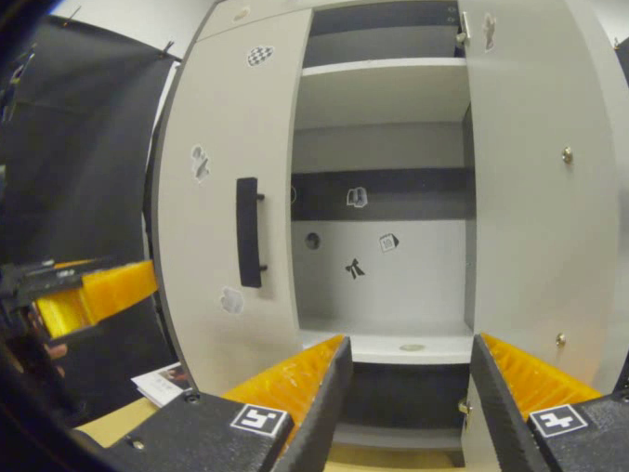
nearer of the surface at column 601, row 228 and the surface at column 360, row 56 - The surface at column 601, row 228
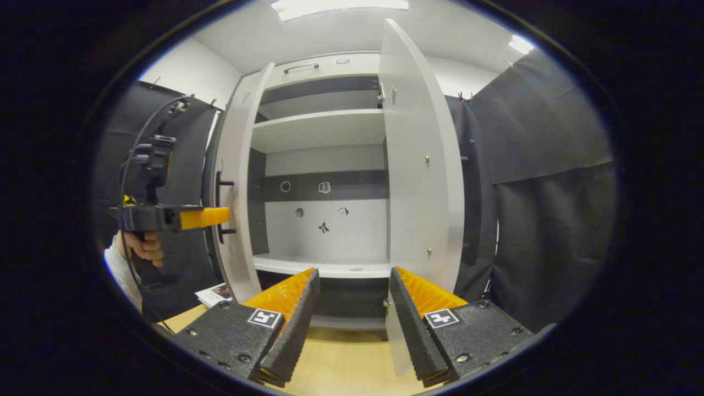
nearer of the surface at column 341, row 92 and the surface at column 456, row 224 - The surface at column 456, row 224
